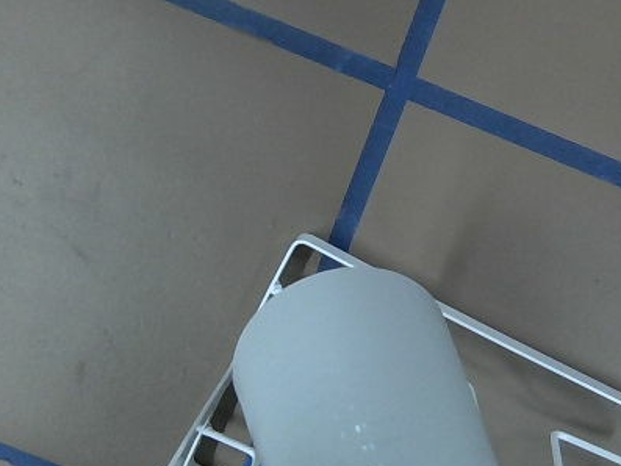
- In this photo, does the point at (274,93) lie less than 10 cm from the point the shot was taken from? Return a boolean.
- False
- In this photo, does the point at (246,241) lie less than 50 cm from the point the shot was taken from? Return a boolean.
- True
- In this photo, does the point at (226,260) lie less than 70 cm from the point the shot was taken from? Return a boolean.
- True
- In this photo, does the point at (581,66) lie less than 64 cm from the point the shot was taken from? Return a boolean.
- True
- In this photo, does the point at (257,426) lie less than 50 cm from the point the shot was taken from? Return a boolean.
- True
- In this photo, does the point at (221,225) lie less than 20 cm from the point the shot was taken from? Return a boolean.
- False
